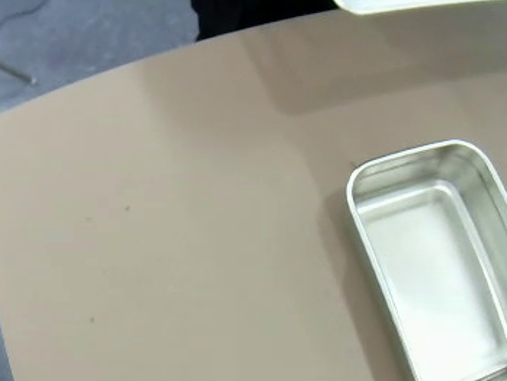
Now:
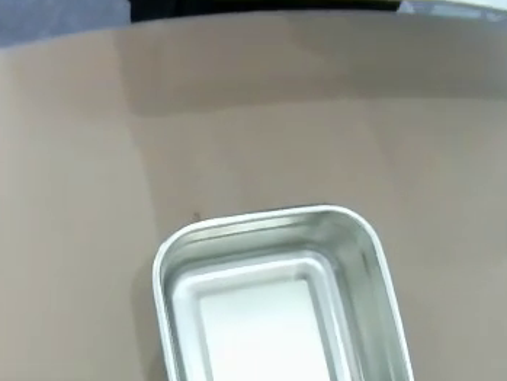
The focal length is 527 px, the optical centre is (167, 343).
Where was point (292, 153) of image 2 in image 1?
[408, 111]
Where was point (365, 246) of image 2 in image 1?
[482, 170]
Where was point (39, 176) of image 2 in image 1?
[224, 148]
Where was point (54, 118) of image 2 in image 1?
[223, 103]
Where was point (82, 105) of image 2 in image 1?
[242, 92]
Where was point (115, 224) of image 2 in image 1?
[293, 177]
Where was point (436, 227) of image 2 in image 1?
out of view
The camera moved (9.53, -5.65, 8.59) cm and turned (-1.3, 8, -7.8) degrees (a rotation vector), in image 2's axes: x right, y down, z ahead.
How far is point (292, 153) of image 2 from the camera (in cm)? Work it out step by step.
Match in image 1: (408, 111)
Lens distortion: too large to triangulate
Estimated depth ≈ 33.5 cm
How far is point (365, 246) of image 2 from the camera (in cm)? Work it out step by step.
Match in image 1: (482, 170)
Lens distortion: too large to triangulate
Estimated depth ≈ 28.1 cm
